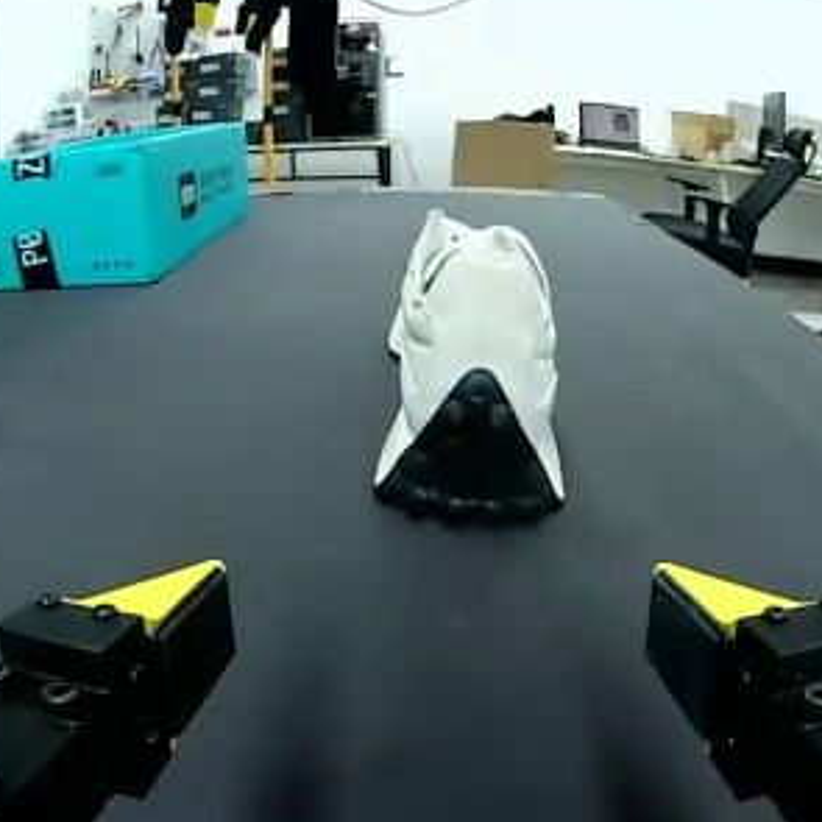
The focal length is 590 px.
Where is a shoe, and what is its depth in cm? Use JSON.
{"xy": [469, 369], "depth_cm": 24.1}
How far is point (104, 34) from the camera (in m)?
2.88
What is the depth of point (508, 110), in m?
3.19
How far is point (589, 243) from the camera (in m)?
0.79
